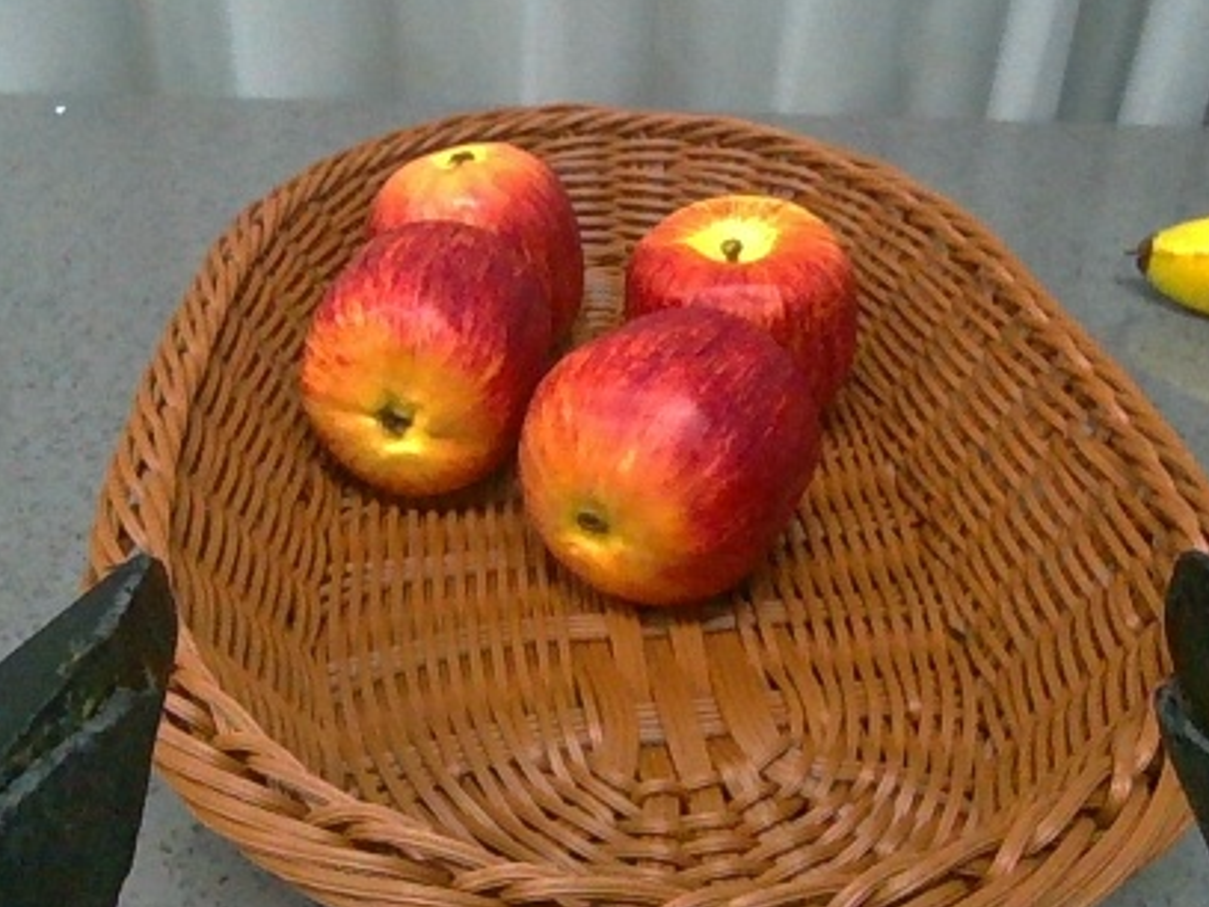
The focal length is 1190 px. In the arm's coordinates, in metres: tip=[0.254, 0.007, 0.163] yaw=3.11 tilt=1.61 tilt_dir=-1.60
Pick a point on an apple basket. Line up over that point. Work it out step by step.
Apple basket: at (635, 786)
Going straight down, the gripper lands: below the image
Error right in the image ≈ 0.014 m
Error up in the image ≈ 0.094 m
Image right, in the arm's axes = (cos(yaw), sin(yaw)) = (cos(3.11), sin(3.11)) = (-1.000, 0.032)
Image up, in the arm's axes = (-sin(yaw), cos(yaw)) = (-0.032, -1.000)
Move = error right * image right + error up * image up = 0.014 * (-1.000, 0.032) + 0.094 * (-0.032, -1.000) = (-0.017, -0.094) m
Target = tip + move = (0.254, 0.007) + (-0.017, -0.094) = (0.237, -0.087) m
Distance to move = sqrt((-0.017)^2 + (-0.094)^2) = 0.096 m
Lined up before the move (within 0.02 m)? 0.096 >= 0.02, so no
